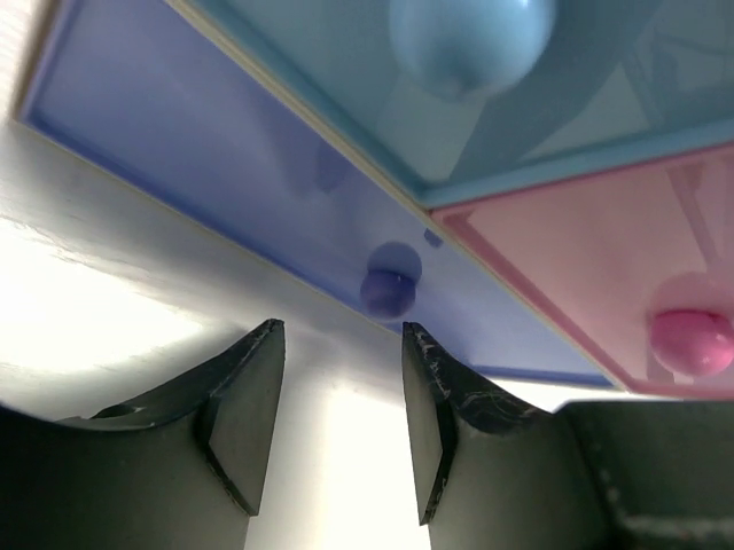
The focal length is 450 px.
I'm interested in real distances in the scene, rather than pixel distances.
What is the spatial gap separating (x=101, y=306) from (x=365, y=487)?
130 millimetres

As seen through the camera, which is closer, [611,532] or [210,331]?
[611,532]

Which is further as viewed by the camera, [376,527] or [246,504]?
[376,527]

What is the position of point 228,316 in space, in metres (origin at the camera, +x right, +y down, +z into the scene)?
(-0.045, 0.013, 0.158)

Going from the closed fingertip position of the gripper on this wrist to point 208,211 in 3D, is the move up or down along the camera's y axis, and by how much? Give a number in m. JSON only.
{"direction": "up", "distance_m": 0.039}

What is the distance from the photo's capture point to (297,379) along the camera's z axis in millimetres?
175

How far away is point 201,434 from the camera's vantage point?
76mm

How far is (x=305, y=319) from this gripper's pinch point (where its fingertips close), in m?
0.035

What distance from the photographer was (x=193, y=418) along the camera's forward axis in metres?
0.072

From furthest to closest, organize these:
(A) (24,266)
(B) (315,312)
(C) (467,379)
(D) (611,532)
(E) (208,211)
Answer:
(B) (315,312) > (E) (208,211) > (A) (24,266) > (C) (467,379) > (D) (611,532)

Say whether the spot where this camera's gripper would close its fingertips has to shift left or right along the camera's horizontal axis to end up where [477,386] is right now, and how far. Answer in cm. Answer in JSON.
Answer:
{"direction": "right", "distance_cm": 2.9}

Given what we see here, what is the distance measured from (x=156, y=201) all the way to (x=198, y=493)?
0.100m

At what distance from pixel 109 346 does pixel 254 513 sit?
0.064 meters

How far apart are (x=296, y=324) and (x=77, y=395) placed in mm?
77

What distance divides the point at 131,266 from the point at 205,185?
3.4cm

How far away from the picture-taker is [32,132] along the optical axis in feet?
0.401

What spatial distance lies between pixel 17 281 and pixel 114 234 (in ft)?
0.090

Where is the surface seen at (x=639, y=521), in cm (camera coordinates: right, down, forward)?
(1.9, 1.6, 3.0)

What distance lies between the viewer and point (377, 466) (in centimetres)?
20.0

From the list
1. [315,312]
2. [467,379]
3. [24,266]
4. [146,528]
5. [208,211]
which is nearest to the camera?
[146,528]

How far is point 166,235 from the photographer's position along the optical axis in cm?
14.5

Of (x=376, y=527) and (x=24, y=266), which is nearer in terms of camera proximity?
(x=24, y=266)

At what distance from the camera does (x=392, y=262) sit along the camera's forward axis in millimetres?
152

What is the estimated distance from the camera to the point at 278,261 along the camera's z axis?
6.67 inches

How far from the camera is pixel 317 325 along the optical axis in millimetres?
184

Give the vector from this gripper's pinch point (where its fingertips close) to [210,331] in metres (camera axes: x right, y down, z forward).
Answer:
(-0.045, 0.001, 0.003)

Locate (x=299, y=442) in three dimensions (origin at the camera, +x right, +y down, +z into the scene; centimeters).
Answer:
(-2.3, 6.3, 17.3)
